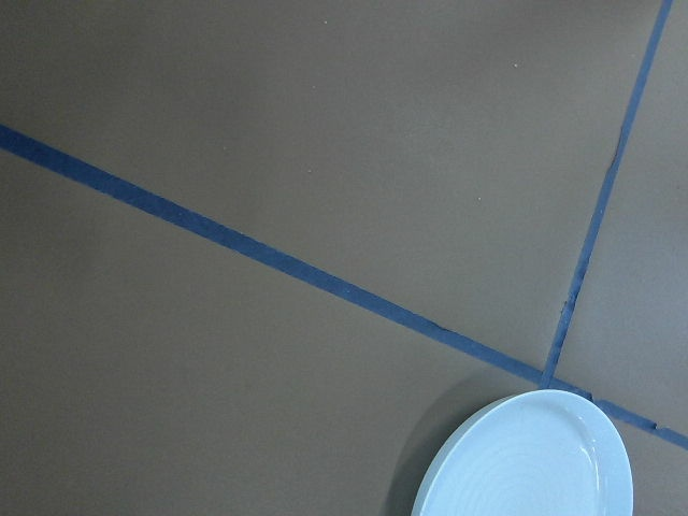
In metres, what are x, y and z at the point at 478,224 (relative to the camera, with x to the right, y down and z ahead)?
(0.087, -0.023, 0.322)

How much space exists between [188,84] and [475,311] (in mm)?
216

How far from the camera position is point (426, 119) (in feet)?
0.995

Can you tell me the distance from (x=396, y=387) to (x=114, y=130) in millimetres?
207

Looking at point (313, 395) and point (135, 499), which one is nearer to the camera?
point (135, 499)

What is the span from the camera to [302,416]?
0.914 feet

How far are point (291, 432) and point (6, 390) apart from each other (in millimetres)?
138

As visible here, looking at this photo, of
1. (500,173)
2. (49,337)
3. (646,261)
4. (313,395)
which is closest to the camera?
(49,337)

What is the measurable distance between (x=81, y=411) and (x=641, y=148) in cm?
41.1

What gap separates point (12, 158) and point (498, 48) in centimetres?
28.3

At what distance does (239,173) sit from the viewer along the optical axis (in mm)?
259

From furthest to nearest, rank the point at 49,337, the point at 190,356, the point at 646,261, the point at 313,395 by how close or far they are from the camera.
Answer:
the point at 646,261, the point at 313,395, the point at 190,356, the point at 49,337

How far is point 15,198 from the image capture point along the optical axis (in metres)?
0.222

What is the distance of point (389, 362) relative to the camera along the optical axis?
299 mm

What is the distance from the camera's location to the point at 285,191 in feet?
0.884

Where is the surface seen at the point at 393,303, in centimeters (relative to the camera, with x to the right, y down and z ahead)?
(3.0, 2.6, 29.8)

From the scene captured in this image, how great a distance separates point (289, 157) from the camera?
10.61 inches

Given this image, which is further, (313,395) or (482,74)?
(482,74)

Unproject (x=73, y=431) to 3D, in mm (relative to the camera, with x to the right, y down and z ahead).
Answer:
(-127, 80, 233)

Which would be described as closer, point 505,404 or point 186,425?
point 186,425

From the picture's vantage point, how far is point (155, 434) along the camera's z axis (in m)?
0.248

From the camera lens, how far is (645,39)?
0.379 metres

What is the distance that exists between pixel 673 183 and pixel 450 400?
10.18 inches
